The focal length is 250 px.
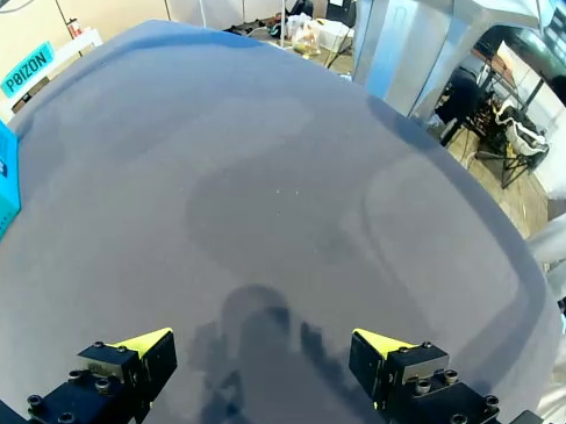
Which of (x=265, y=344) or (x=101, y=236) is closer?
(x=265, y=344)

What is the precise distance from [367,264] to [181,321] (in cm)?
21.2

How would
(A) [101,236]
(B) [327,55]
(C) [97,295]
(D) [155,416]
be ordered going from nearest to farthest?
(D) [155,416] → (C) [97,295] → (A) [101,236] → (B) [327,55]

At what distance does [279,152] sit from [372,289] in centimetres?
20.8

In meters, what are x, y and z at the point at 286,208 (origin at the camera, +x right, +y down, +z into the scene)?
(0.004, -0.004, 0.286)

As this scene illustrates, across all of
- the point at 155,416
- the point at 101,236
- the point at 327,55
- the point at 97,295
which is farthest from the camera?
the point at 327,55

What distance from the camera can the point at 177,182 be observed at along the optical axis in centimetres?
29.6

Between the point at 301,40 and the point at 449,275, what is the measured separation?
2.282 m

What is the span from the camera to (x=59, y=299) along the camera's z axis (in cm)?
20.9

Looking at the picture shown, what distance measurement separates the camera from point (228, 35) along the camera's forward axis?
0.520 m

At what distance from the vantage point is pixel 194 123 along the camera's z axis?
348 mm

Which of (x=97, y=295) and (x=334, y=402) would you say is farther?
(x=97, y=295)

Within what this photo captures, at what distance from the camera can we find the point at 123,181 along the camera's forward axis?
29.5 centimetres

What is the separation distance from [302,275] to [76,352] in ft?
0.981

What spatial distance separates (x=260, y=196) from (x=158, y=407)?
270mm

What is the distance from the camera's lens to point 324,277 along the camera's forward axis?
0.252 meters

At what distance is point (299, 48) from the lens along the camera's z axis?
1.887 metres

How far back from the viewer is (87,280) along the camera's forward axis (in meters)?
0.227

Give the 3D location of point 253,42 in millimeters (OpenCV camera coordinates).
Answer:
(-60, -419, 494)

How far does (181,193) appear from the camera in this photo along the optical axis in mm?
289

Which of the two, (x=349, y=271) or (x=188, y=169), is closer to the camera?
(x=349, y=271)

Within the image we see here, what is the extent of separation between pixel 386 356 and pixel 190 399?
21.8 cm

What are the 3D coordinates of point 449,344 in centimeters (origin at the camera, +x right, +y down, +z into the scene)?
(21.1, 15.3, 21.9)
